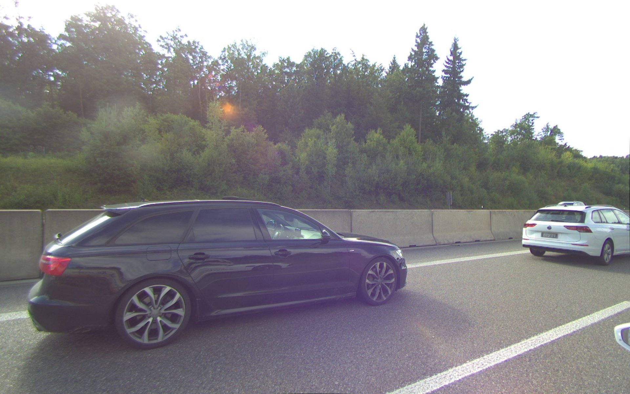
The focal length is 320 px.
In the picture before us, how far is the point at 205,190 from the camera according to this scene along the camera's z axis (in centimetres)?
2848

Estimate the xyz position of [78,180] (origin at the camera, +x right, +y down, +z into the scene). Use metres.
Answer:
(-18.26, -1.42, 24.74)

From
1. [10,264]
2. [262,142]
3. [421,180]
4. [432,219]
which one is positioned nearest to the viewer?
[10,264]

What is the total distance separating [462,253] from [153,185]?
2455 centimetres

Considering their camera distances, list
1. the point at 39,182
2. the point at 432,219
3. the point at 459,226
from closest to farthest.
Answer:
the point at 432,219 → the point at 459,226 → the point at 39,182

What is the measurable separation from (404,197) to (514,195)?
2720cm

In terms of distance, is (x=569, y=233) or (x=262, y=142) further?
(x=262, y=142)

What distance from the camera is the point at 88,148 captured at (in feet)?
83.1

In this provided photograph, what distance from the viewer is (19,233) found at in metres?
5.71

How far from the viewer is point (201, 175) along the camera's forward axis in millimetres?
27867

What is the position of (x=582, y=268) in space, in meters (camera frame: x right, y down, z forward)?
(5.93, 1.48, 7.21)

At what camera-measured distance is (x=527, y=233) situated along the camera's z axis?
8.66m

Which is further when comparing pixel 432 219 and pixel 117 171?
pixel 117 171

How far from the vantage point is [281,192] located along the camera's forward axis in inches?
1286

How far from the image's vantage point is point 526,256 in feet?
28.5

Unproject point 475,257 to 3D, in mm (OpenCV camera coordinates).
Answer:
(4115, 1453, 8402)

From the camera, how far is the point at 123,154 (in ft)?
89.0

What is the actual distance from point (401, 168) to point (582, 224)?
32.2 metres

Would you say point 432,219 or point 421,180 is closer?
point 432,219

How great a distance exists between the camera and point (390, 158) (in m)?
43.8

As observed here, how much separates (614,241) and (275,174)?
26.5 m

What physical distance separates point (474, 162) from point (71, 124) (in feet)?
204

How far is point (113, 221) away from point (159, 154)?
27.5 metres
